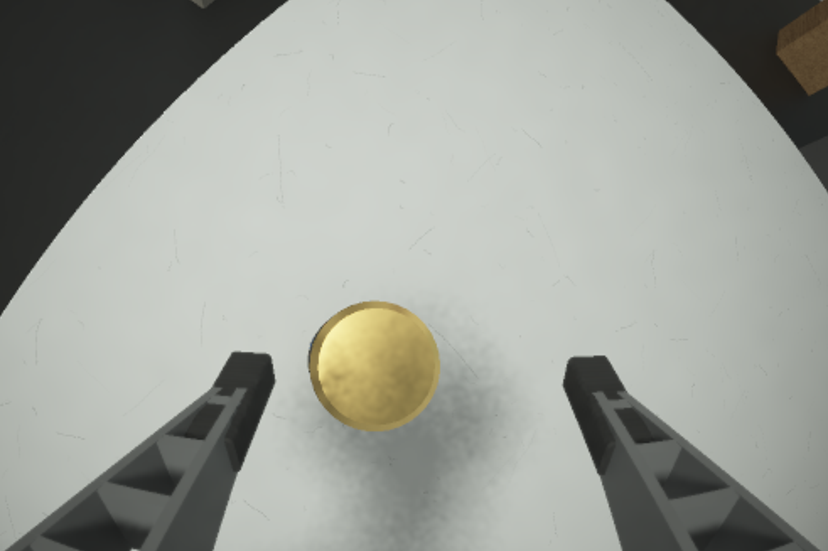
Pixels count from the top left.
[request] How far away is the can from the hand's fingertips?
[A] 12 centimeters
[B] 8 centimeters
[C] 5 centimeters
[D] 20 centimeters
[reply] [A] 12 centimeters
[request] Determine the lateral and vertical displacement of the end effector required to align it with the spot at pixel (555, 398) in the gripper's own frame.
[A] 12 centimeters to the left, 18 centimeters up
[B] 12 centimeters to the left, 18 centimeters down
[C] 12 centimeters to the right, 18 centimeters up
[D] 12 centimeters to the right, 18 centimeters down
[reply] [D] 12 centimeters to the right, 18 centimeters down
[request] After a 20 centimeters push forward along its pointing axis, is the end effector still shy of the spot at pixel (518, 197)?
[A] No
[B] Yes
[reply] [B] Yes
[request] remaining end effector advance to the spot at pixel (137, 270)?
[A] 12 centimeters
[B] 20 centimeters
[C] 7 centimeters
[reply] [B] 20 centimeters
